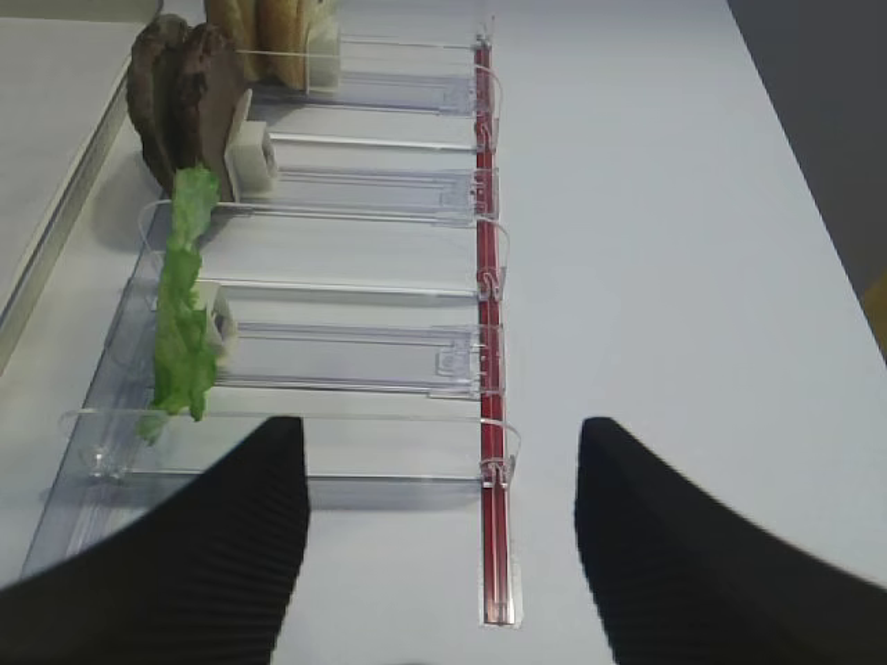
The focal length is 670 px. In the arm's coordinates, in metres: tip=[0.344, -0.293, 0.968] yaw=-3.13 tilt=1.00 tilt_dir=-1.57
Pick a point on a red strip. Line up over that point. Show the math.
Red strip: pixel (485, 277)
Going straight down, the gripper lands at: (437, 635)
Gap right in the picture ≈ 0.025 m
Gap up in the picture ≈ 0.178 m
Picture right, in the arm's axes = (cos(yaw), sin(yaw)) = (cos(-3.13), sin(-3.13)) = (-1.000, -0.012)
Picture up, in the arm's axes = (-sin(yaw), cos(yaw)) = (0.012, -1.000)
Move = gap right * picture right + gap up * picture up = 0.025 * (-1.000, -0.012) + 0.178 * (0.012, -1.000) = (-0.023, -0.178) m
Target = tip + move = (0.344, -0.293) + (-0.023, -0.178) = (0.321, -0.471) m
Length of the move = sqrt((-0.023)^2 + (-0.178)^2) = 0.179 m
Lined up before the move (within 0.02 m)? 0.179 >= 0.02, so no
